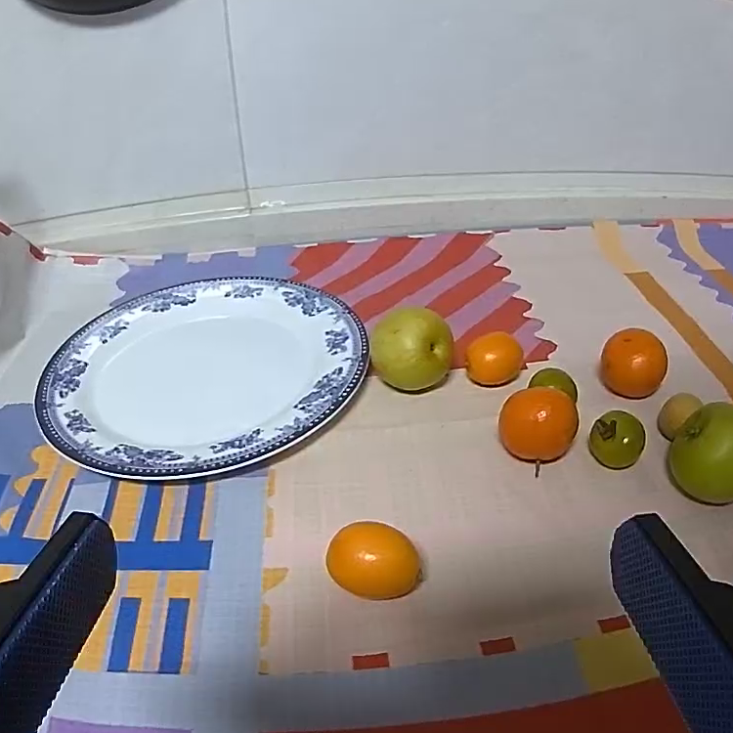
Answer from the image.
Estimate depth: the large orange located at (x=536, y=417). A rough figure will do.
11 inches.
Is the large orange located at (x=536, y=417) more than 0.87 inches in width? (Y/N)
Y.
